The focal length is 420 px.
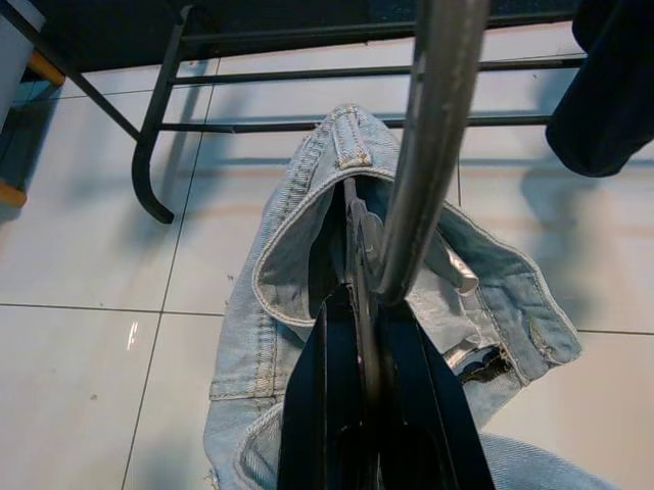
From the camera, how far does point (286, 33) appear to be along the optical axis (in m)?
0.81

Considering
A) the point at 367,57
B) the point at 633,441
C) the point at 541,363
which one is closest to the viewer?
the point at 541,363

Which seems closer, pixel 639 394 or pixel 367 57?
pixel 639 394

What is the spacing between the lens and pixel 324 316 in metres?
0.08

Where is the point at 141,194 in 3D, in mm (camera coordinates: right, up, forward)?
(-345, 85, 773)

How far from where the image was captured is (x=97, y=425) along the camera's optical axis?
0.74 m

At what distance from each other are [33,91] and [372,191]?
1.30m

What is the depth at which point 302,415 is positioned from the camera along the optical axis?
0.07 meters

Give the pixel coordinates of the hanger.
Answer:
(429, 132)

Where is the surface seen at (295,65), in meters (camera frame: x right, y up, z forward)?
(-0.070, 0.396, 0.942)

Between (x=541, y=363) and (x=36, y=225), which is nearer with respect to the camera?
(x=541, y=363)

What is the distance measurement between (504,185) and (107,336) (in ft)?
2.61

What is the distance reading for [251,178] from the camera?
85.7cm

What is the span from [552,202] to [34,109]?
4.047 feet

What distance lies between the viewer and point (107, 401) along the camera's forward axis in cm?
75.1

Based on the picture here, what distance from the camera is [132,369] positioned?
2.507 ft

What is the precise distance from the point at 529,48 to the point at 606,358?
23.89 inches

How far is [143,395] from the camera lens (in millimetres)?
742
